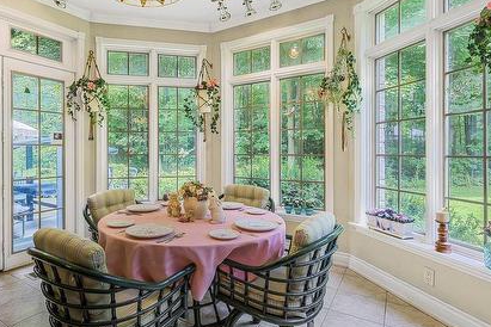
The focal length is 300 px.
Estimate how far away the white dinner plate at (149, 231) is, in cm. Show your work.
Opposite edges: (125, 231), (174, 231)
Physical span ≈ 32.5 cm
Span in the image = 174 − 125 = 49 px
Depth = focal length × physical span ÷ span in the image = 300 × 32.5 ÷ 49 = 199.0 cm
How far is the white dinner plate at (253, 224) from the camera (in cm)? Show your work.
Opposite edges: (234, 223), (278, 226)
Physical span ≈ 31.9 cm
Span in the image = √((278 − 234)² + (226 − 223)²) = 44 px
Depth = focal length × physical span ÷ span in the image = 300 × 31.9 ÷ 44 = 217.5 cm
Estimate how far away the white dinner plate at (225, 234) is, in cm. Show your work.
Opposite edges: (208, 234), (239, 234)
Physical span ≈ 20.0 cm
Span in the image = 239 − 208 = 31 px
Depth = focal length × physical span ÷ span in the image = 300 × 20.0 ÷ 31 = 193.5 cm
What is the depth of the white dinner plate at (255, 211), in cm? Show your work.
Opposite edges: (245, 210), (266, 212)
Physical span ≈ 18.4 cm
Span in the image = √((266 − 245)² + (212 − 210)²) = 21 px
Depth = focal length × physical span ÷ span in the image = 300 × 18.4 ÷ 21 = 262.9 cm
